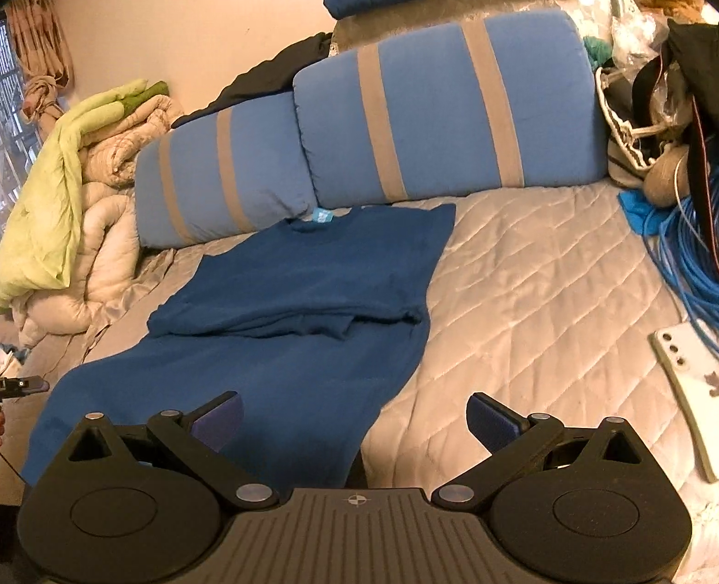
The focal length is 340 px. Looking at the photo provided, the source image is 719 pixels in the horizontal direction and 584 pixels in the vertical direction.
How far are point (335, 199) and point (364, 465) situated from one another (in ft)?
1.787

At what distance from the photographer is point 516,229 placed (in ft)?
1.391

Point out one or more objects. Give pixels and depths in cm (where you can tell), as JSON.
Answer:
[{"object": "striped pillows", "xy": [434, 115], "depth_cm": 52.2}, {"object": "blue shirt", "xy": [287, 308], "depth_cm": 40.1}, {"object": "phone", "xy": [692, 396]}, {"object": "bed", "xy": [535, 303], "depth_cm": 32.0}]

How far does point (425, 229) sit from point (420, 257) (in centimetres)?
7.1

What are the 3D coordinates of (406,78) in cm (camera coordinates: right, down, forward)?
(8.2, -37.4, 51.6)

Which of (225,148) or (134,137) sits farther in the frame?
(134,137)

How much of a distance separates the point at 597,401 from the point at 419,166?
1.571ft

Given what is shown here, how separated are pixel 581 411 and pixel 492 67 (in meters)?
0.518

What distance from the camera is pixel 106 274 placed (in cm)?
74.9

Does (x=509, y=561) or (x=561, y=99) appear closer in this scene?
(x=509, y=561)

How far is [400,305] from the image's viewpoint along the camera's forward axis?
362 mm

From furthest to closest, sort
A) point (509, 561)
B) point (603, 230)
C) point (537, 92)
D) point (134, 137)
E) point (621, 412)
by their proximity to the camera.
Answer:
point (134, 137) > point (537, 92) > point (603, 230) > point (621, 412) > point (509, 561)

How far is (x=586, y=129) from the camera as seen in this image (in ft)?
1.388

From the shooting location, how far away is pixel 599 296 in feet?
0.966

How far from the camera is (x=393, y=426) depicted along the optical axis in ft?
0.883

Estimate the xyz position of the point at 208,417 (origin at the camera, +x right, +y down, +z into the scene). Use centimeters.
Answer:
(-4.6, 3.8, 9.4)

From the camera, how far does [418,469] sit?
23.7 centimetres

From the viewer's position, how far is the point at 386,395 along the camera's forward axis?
0.274 metres
